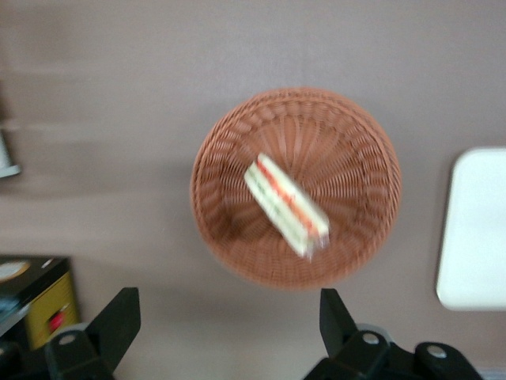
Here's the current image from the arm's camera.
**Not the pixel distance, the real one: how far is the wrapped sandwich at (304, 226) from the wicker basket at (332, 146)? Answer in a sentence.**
A straight line from the wrapped sandwich at (304, 226) to the wicker basket at (332, 146) would be 14.4 centimetres long.

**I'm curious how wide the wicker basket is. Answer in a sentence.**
Edge to edge, the wicker basket spans 29.0 centimetres.

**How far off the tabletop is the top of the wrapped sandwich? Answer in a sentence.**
The top of the wrapped sandwich is 12.9 centimetres above the tabletop.

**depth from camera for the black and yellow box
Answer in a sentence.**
Relative to the camera, the black and yellow box sits at a depth of 45.2 centimetres.

